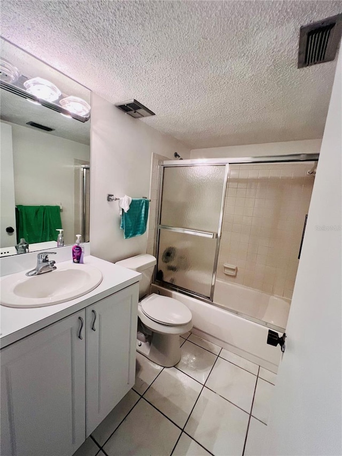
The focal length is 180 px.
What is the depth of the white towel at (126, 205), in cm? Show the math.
Edges: (125, 195), (125, 212)
Real span ≈ 16.2 cm
Span in pixels = 212 − 195 = 17 px
Depth = focal length × real span / span in pixels = 180 × 16.2 / 17 = 171.5 cm
